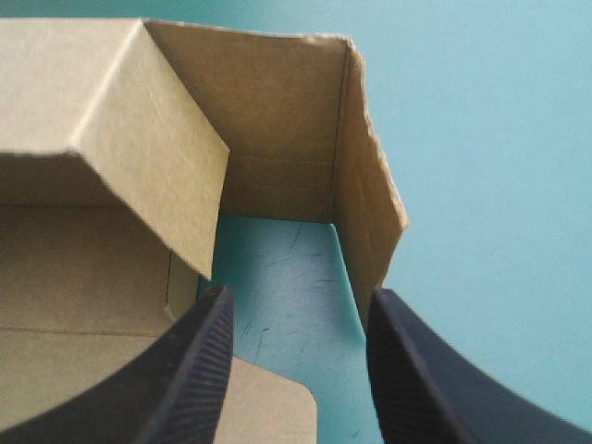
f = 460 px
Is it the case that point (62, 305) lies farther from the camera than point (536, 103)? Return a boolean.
false
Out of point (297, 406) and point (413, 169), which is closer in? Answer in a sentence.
It's point (297, 406).
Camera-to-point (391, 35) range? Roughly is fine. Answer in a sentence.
I'd say 444 mm.
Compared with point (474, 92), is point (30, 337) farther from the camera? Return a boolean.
false
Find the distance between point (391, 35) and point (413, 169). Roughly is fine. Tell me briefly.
Around 145 mm.
